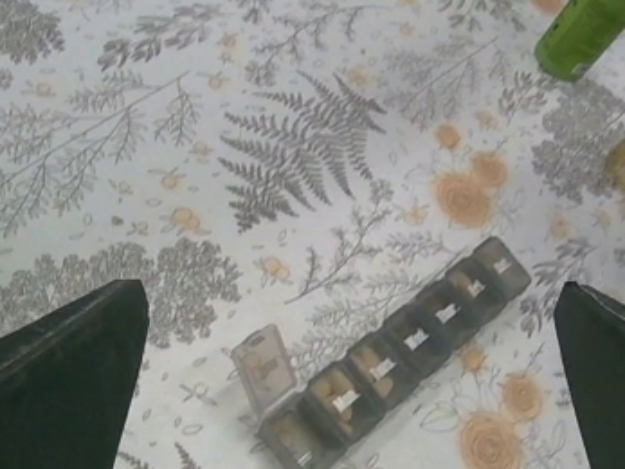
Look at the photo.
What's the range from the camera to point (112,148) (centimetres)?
42.9

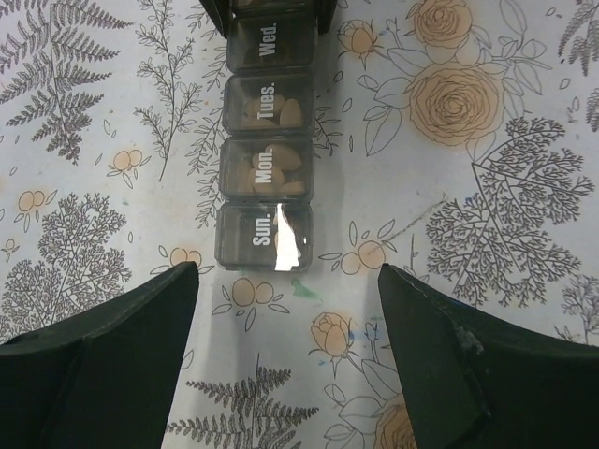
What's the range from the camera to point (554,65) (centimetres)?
15.9

